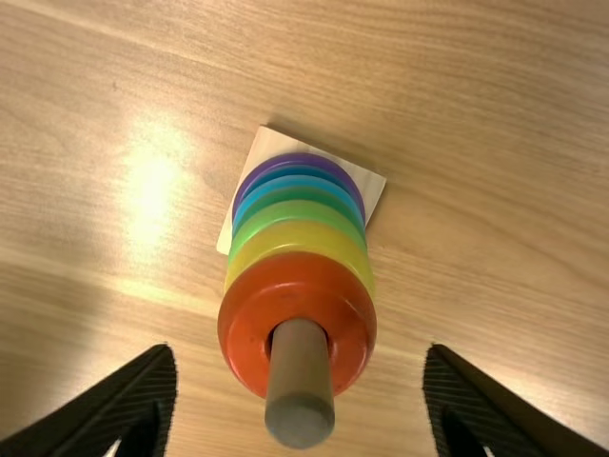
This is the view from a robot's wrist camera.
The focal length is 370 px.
Has the surface at (286,190) got more than 3.2 inches of space between it and the camera? (Y/N)
Answer:
Y
The surface at (245,101) — depth? Round it.
Answer:
9 inches
How far from the camera would you say the surface at (421,206) is? Round it.
Answer:
10 inches
Roughly how far is the surface at (245,101) from the surface at (421,206) in the actual scene? Round it.
Answer:
5 inches
Camera distance of the surface at (109,212)? Round it.
Answer:
10 inches
Which one is less deep in the scene, the surface at (267,71) or the surface at (415,261)?
Answer:
the surface at (267,71)
